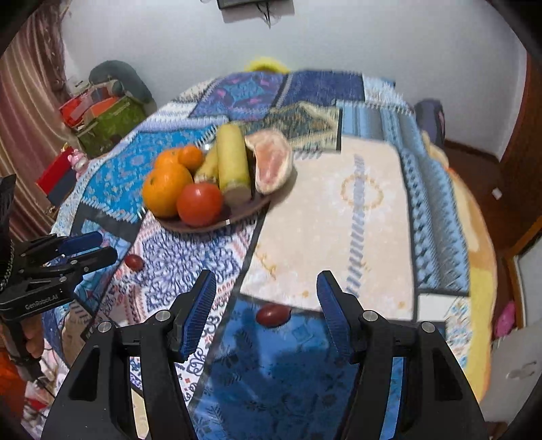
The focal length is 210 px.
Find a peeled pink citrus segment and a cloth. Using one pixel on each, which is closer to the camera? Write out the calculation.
Peeled pink citrus segment: at (270, 146), depth ~ 23.7 cm
Cloth: at (311, 127), depth ~ 33.8 cm
Comparison: 23.7 < 33.8
Closer to the camera: peeled pink citrus segment
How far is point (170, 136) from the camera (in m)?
0.412
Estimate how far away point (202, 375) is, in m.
0.137
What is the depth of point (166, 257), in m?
0.219
